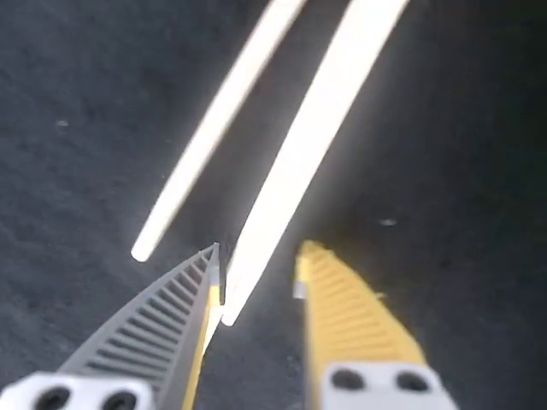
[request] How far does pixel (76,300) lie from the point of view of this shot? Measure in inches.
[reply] 5.4
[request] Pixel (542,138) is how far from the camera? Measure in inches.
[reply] 4.1
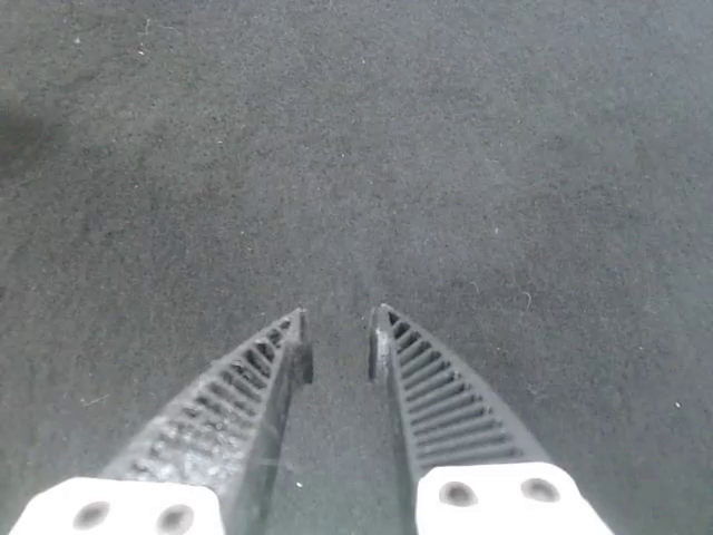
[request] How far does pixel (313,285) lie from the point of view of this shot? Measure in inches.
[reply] 7.0
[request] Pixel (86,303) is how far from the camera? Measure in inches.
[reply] 6.9
